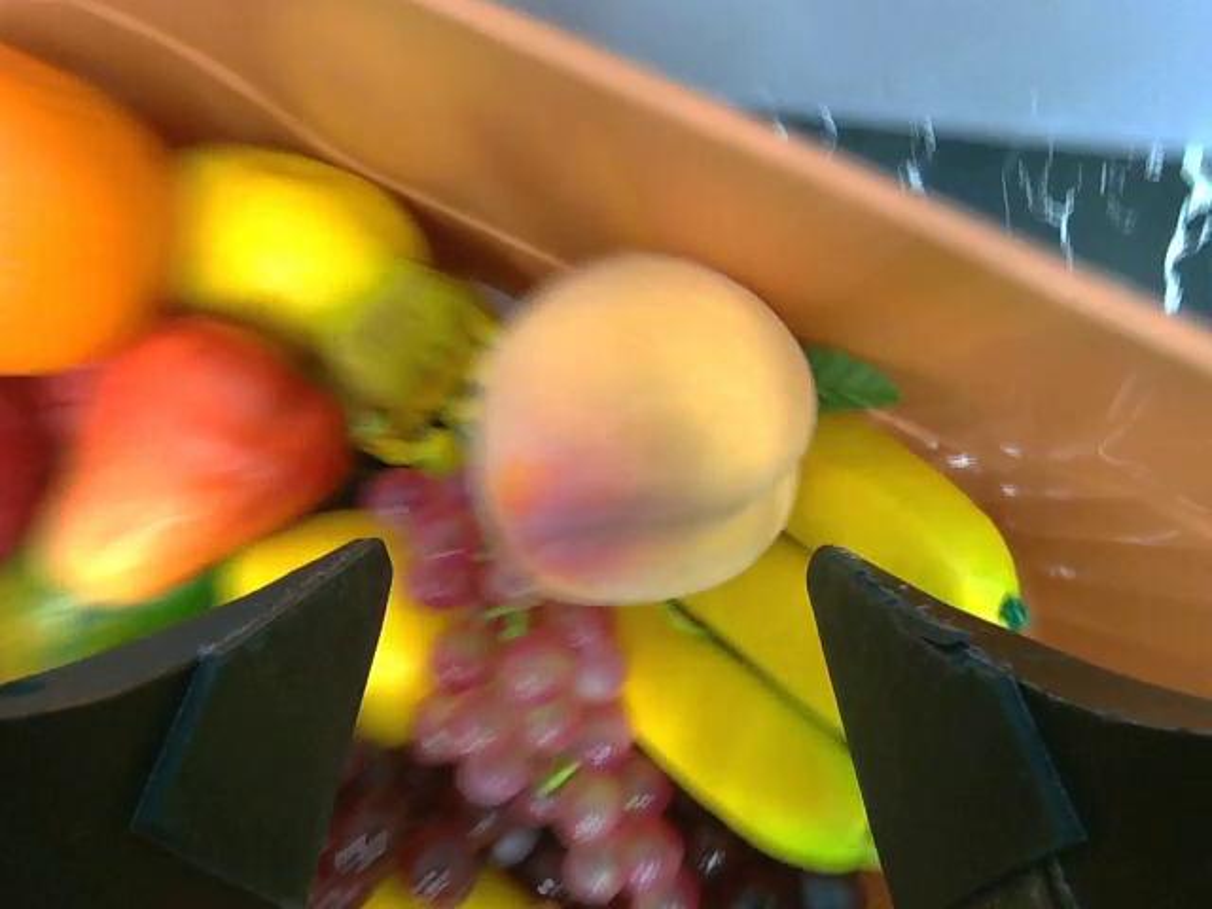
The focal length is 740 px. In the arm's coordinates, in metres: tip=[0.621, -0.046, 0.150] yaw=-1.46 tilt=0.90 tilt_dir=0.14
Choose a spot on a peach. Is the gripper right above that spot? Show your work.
Peach: pixel (635, 427)
Where the gripper would land: (599, 557)
Error right in the picture: about 0.007 m
Error up in the picture: about 0.025 m
Picture right, in the arm's axes = (cos(yaw), sin(yaw)) = (cos(-1.46), sin(-1.46)) = (0.111, -0.994)
Picture up, in the arm's axes = (-sin(yaw), cos(yaw)) = (0.994, 0.111)
Move = error right * picture right + error up * picture up = 0.007 * (0.111, -0.994) + 0.025 * (0.994, 0.111) = (0.026, -0.004) m
New position = tip + move = (0.621, -0.046) + (0.026, -0.004) = (0.647, -0.050) m
Length of the move = sqrt(0.026^2 + (-0.004)^2) = 0.026 m
Lined up (within 0.02 m)? 0.026 >= 0.02, so no
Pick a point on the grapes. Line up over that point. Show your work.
Grapes: pixel (512, 730)
Where the gripper would land: (599, 557)
Error right in the picture: about -0.024 m
Error up in the picture: about -0.049 m
Picture right, in the arm's axes = (cos(yaw), sin(yaw)) = (cos(-1.46), sin(-1.46)) = (0.111, -0.994)
Picture up, in the arm's axes = (-sin(yaw), cos(yaw)) = (0.994, 0.111)
Move = error right * picture right + error up * picture up = -0.024 * (0.111, -0.994) + (-0.049) * (0.994, 0.111) = (-0.051, 0.018) m
New position = tip + move = (0.621, -0.046) + (-0.051, 0.018) = (0.570, -0.028) m
Length of the move = sqrt((-0.051)^2 + 0.018^2) = 0.054 m
Lined up before the move (within 0.02 m)? 0.054 >= 0.02, so no
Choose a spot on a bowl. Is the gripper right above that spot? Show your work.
Bowl: pixel (853, 285)
Where the gripper would land: (599, 557)
Error right in the picture: about 0.049 m
Error up in the picture: about 0.054 m
Picture right, in the arm's axes = (cos(yaw), sin(yaw)) = (cos(-1.46), sin(-1.46)) = (0.111, -0.994)
Picture up, in the arm's axes = (-sin(yaw), cos(yaw)) = (0.994, 0.111)
Move = error right * picture right + error up * picture up = 0.049 * (0.111, -0.994) + 0.054 * (0.994, 0.111) = (0.059, -0.043) m
New position = tip + move = (0.621, -0.046) + (0.059, -0.043) = (0.680, -0.089) m
Length of the move = sqrt(0.059^2 + (-0.043)^2) = 0.073 m
Lined up (within 0.02 m)? 0.073 >= 0.02, so no
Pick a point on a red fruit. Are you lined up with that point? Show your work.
Red fruit: pixel (190, 445)
Where the gripper would land: (599, 557)
Error right in the picture: about -0.099 m
Error up in the picture: about 0.022 m
Picture right, in the arm's axes = (cos(yaw), sin(yaw)) = (cos(-1.46), sin(-1.46)) = (0.111, -0.994)
Picture up, in the arm's axes = (-sin(yaw), cos(yaw)) = (0.994, 0.111)
Move = error right * picture right + error up * picture up = -0.099 * (0.111, -0.994) + 0.022 * (0.994, 0.111) = (0.011, 0.101) m
New position = tip + move = (0.621, -0.046) + (0.011, 0.101) = (0.632, 0.055) m
Length of the move = sqrt(0.011^2 + 0.101^2) = 0.102 m
Lined up (within 0.02 m)? 0.102 >= 0.02, so no
